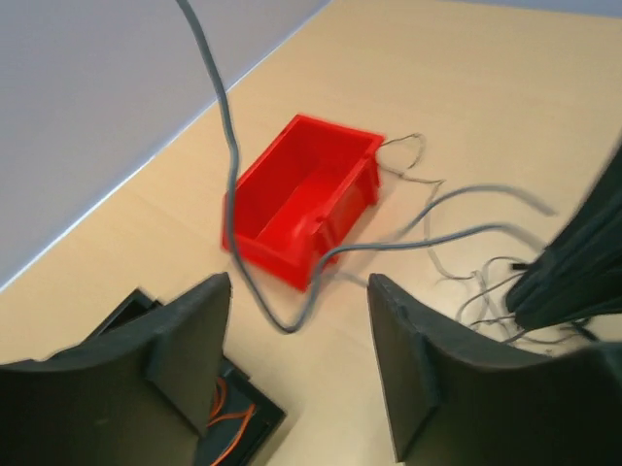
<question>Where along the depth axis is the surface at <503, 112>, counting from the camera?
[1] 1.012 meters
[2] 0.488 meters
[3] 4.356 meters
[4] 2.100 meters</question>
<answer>2</answer>
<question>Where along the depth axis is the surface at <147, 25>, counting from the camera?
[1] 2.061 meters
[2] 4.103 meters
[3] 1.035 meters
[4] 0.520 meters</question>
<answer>4</answer>
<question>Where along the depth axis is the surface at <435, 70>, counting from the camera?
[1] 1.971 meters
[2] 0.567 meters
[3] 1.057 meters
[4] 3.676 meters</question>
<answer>2</answer>
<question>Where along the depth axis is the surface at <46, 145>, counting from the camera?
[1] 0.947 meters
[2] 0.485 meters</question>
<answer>2</answer>
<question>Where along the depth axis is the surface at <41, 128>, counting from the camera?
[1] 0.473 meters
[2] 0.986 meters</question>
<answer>1</answer>
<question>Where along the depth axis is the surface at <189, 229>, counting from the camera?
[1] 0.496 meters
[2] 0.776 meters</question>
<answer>1</answer>
